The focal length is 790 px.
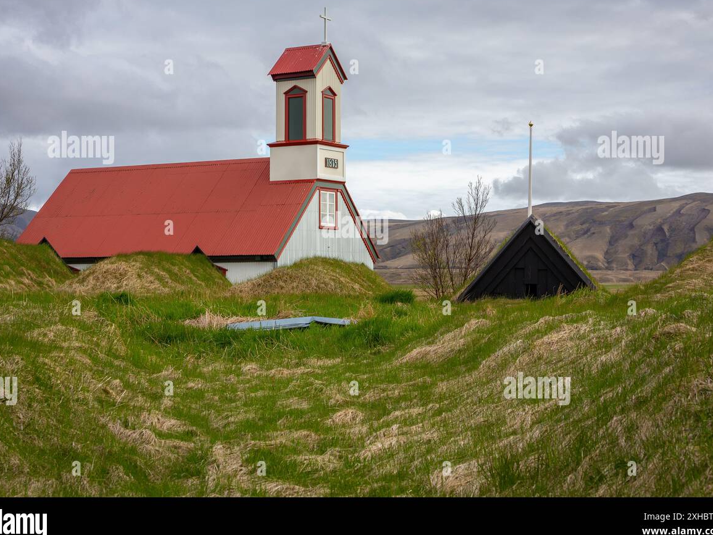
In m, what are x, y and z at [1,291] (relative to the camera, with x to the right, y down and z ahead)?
(-10.36, 0.71, 23.16)

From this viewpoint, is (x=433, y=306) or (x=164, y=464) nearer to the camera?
(x=164, y=464)

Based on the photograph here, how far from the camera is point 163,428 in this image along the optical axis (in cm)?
1186

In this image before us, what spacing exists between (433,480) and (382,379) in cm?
758

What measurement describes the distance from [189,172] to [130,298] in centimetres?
2828

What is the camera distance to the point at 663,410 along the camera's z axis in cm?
828

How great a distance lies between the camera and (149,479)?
9.70 meters

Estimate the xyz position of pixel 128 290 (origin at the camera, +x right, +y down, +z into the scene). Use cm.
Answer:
(-954, 97, 3325)

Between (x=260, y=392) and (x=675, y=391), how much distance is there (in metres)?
8.79

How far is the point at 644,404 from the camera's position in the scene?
28.8 ft

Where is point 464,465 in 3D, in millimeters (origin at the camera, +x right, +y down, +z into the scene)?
(1220, 2233, 9002)

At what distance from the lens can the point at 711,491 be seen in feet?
22.1

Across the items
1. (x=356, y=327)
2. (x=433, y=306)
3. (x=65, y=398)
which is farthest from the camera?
(x=433, y=306)

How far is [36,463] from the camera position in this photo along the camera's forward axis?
9235 millimetres

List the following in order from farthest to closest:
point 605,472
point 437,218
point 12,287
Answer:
point 437,218, point 12,287, point 605,472

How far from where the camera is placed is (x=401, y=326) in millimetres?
21260

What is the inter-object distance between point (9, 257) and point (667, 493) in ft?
109

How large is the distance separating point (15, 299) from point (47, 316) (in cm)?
344

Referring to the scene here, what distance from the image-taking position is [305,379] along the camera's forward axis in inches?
648

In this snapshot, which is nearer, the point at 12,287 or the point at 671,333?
the point at 671,333

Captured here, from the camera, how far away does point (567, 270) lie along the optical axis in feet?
70.9

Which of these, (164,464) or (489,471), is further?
(164,464)
